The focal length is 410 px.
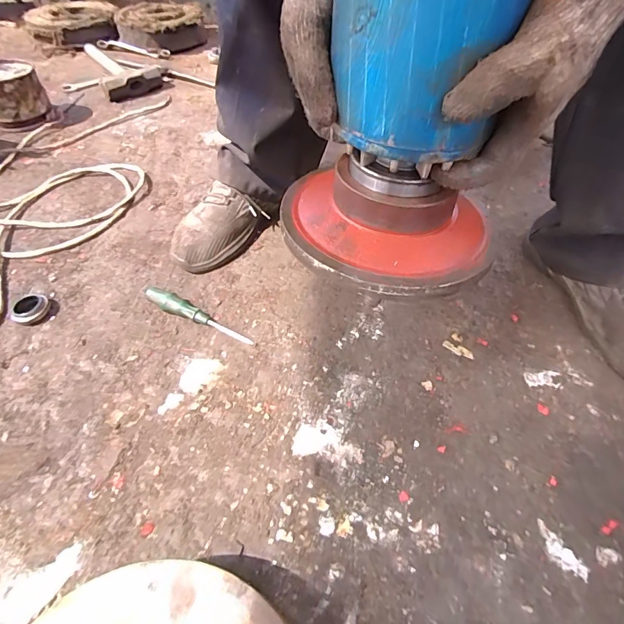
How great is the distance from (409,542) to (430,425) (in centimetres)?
11.2

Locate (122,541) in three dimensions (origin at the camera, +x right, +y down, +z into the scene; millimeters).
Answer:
(-162, 195, 383)

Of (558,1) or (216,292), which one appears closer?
(558,1)

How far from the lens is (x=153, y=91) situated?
3.103 ft

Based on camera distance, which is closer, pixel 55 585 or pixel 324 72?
pixel 324 72

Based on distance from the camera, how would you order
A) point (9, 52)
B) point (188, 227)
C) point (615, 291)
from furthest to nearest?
point (9, 52), point (188, 227), point (615, 291)

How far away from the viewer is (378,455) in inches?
16.79

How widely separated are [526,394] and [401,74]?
0.370 m

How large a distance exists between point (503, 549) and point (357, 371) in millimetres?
210

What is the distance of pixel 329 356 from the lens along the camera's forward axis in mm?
495

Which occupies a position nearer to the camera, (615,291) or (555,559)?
(555,559)

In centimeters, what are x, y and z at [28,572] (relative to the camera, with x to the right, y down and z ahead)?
(-23.4, 21.3, 37.4)

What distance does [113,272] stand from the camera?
58.6 centimetres

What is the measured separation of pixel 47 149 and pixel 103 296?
17.52 inches

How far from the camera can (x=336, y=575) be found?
0.362 metres

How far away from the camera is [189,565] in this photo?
325mm

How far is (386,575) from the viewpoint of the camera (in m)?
0.360

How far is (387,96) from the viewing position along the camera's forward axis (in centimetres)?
25.1

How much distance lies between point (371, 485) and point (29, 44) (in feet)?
4.765

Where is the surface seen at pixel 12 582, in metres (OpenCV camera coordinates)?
(-0.244, 0.218, 0.371)

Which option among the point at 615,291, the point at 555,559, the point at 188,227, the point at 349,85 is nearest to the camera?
the point at 349,85

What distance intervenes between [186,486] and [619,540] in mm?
393

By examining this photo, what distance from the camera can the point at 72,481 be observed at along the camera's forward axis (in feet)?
1.361
